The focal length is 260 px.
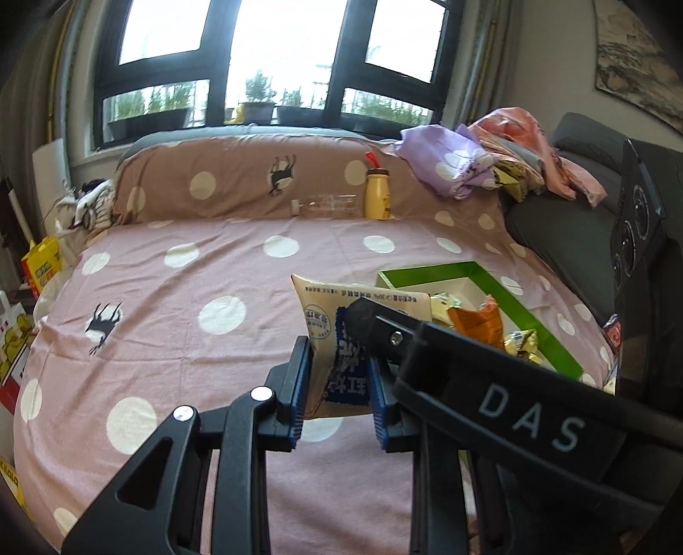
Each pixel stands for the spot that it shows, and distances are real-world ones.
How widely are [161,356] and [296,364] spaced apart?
275 mm

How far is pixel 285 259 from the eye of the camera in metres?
0.462

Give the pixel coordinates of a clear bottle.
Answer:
(329, 205)

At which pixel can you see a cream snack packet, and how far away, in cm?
(325, 308), 11.3 cm

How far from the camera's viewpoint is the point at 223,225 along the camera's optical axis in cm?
52.6

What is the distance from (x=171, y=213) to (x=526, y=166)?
42.20 inches

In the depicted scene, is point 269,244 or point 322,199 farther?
point 322,199

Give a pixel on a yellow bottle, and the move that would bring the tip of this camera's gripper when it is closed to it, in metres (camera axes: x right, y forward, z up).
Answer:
(378,199), offset (0.094, 0.532, 0.245)

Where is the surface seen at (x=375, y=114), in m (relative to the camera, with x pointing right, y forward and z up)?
(0.186, 1.266, 0.936)

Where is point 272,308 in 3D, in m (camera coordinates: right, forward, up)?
(-0.098, 0.360, -0.042)

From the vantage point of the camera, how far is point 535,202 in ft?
2.441

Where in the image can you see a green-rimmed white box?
(427,271)

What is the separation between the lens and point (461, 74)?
105.0 cm

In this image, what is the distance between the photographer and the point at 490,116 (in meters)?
0.724

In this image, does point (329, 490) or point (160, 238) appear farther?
point (160, 238)

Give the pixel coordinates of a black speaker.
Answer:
[640,222]

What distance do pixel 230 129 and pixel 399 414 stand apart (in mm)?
770

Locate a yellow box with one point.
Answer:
(43, 261)

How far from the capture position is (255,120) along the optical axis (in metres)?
1.113

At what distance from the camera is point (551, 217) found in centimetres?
68.3

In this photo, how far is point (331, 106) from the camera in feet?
3.618

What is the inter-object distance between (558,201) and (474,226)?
0.363 meters

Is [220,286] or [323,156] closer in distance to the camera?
[220,286]
